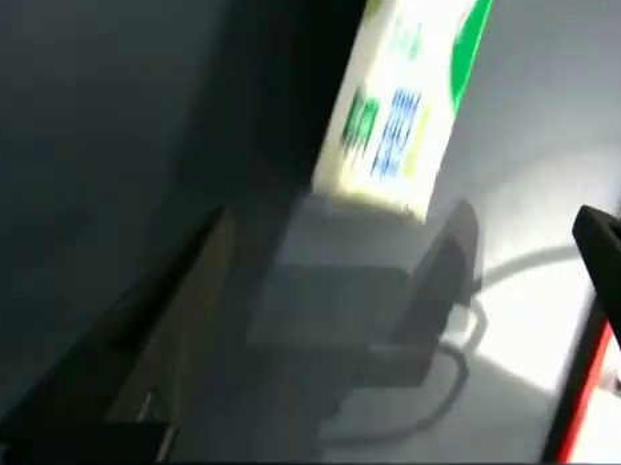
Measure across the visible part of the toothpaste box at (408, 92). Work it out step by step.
Real size ≈ 4.0 cm
Edge pixels: (345, 73), (457, 108)
Size in the image = √((457 - 345)² + (108 - 73)²) = 117 px
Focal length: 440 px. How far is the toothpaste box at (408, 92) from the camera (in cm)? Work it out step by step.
Distance from the camera = focal length × real size / size in the image = 440 × 4.0 / 117 = 15.0 cm
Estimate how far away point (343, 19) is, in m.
0.19
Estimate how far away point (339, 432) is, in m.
0.19
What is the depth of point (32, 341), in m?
0.20
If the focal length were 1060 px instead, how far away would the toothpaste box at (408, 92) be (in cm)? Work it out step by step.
Distance from the camera = focal length × real size / size in the image = 1060 × 4.0 / 117 = 36.2 cm
